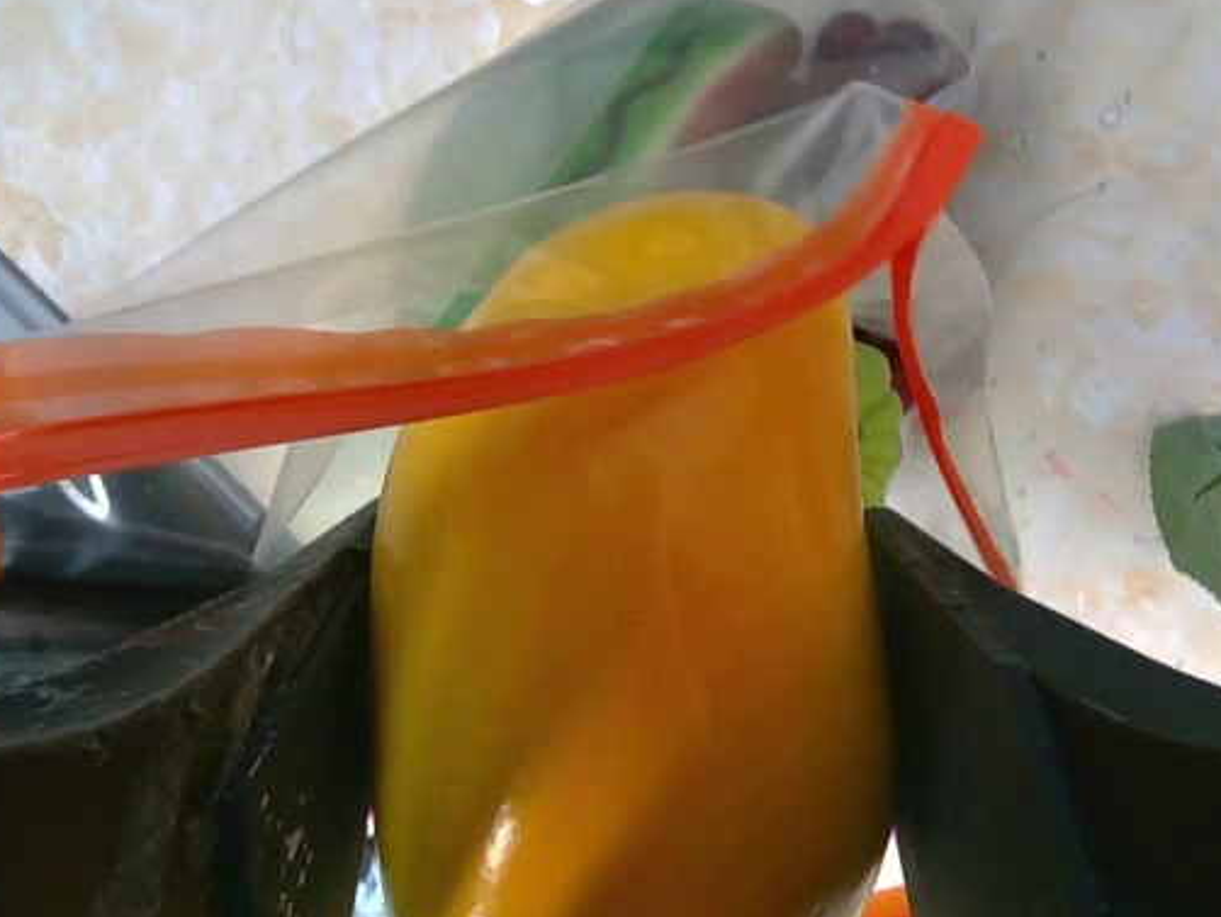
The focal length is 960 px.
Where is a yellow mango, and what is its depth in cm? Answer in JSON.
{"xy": [631, 716], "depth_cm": 10.0}
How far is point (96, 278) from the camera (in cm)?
46.3
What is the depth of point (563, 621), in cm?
10.1
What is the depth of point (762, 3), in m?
0.288
